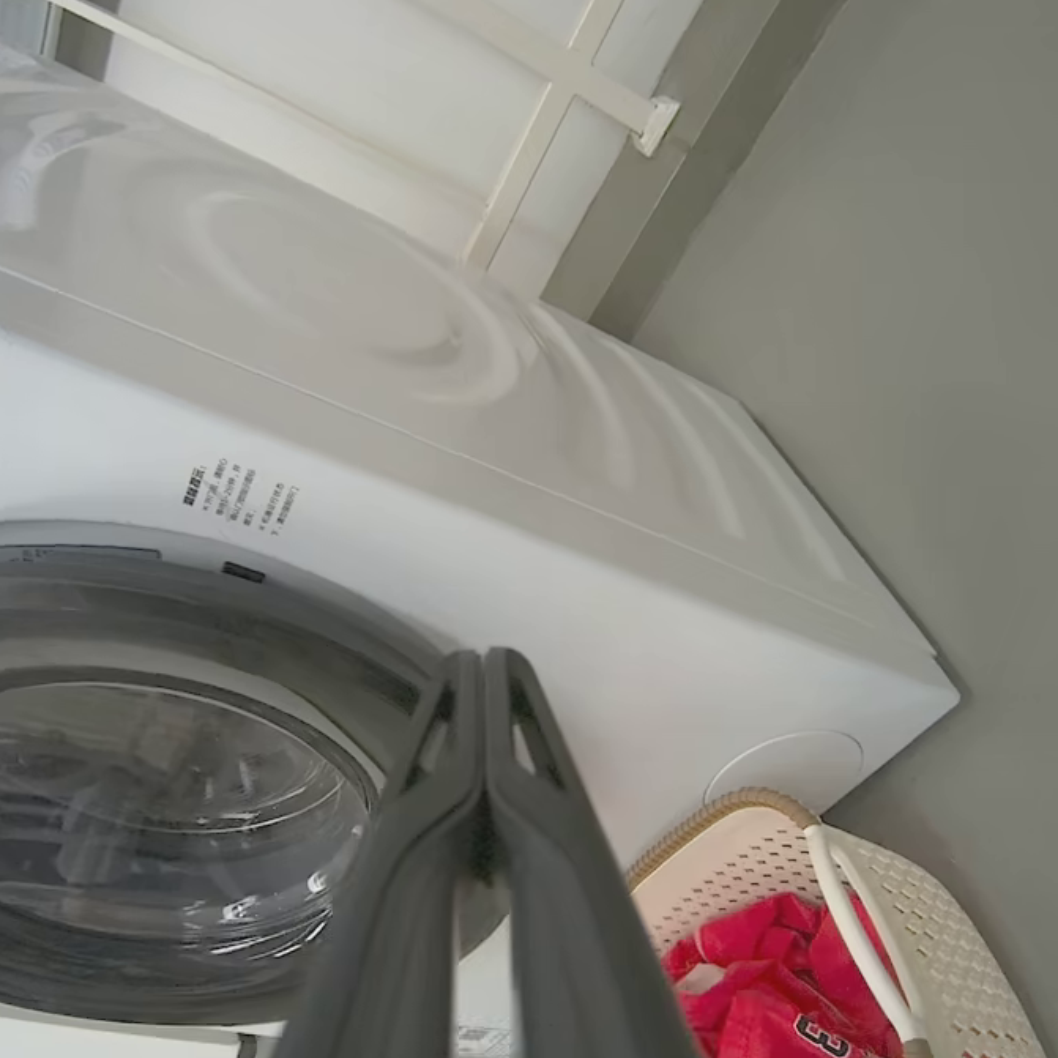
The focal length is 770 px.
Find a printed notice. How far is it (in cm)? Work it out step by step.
Location: (238, 495)
Endpoints: (188, 478), (290, 511)
Size in the image = √((290 - 188)² + (511 - 478)²) = 107 px
Physical size ≈ 4.9 cm
Distance from the camera = focal length · physical size / size in the image = 770 · 4.9 / 107 = 35.3 cm
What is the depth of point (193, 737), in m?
0.50
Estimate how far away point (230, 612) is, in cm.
36.6
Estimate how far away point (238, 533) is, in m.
0.38
